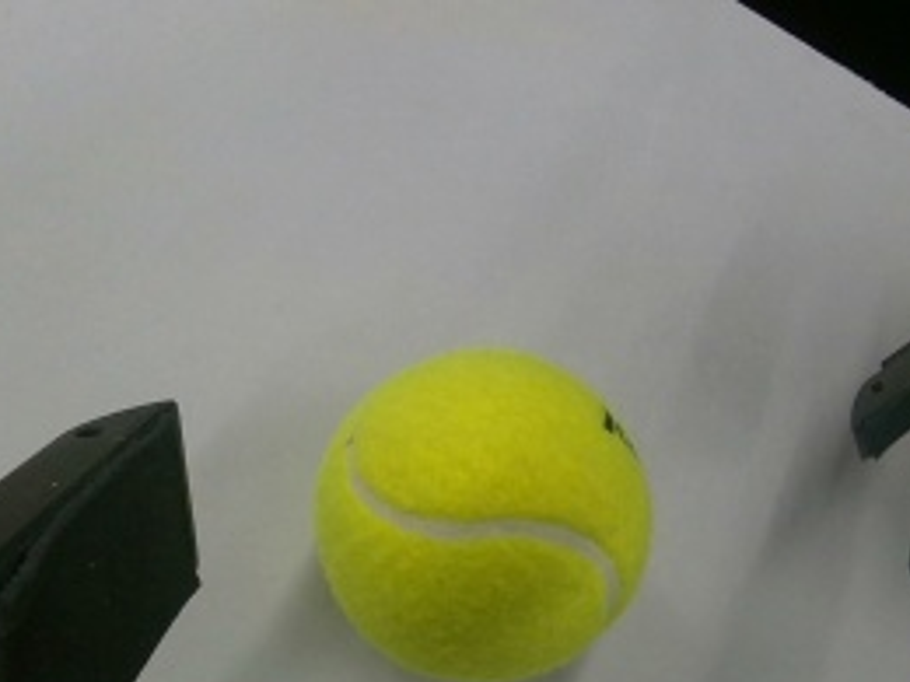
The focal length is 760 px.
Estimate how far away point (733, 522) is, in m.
0.21
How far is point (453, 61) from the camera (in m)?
0.27
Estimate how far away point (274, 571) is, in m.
0.17
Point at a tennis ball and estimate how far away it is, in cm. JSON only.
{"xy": [484, 512], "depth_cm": 12.3}
